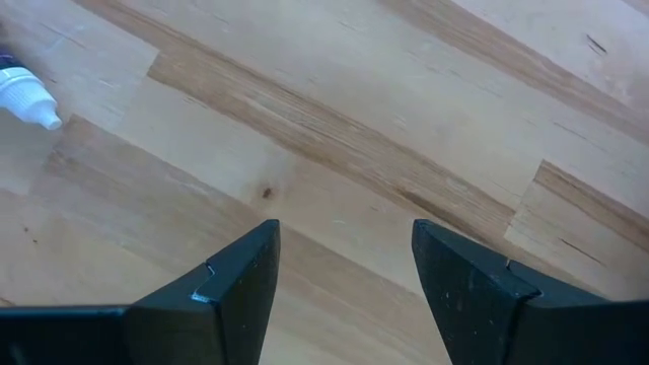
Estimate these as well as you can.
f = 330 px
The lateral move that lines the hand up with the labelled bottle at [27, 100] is 13 centimeters left.
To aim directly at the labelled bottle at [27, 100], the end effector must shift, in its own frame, up.
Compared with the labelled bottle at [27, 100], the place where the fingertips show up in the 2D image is lower.
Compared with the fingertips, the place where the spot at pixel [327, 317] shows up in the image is lower.
